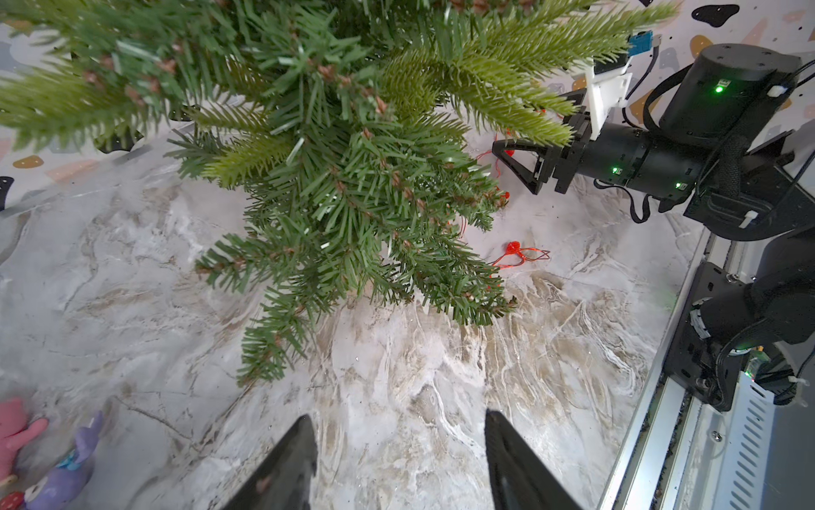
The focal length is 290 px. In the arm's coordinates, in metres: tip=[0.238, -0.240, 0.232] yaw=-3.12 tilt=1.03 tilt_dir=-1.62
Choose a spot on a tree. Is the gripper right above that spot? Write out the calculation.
Tree: at (310, 87)
Where the gripper would land: (377, 446)
Offset right in the picture ≈ -0.041 m
Offset up in the picture ≈ 0.108 m
Picture right, in the arm's axes = (cos(yaw), sin(yaw)) = (cos(-3.12), sin(-3.12)) = (-1.000, -0.022)
Picture up, in the arm's axes = (-sin(yaw), cos(yaw)) = (0.022, -1.000)
Move = offset right × picture right + offset up × picture up = -0.041 × (-1.000, -0.022) + 0.108 × (0.022, -1.000) = (0.043, -0.107) m
Goal = tip + move = (0.238, -0.240) + (0.043, -0.107) = (0.281, -0.347) m
Distance to move = √(0.043² + (-0.107)²) = 0.115 m
Lined up (within 0.02 m)? 0.115 ≥ 0.02, so no
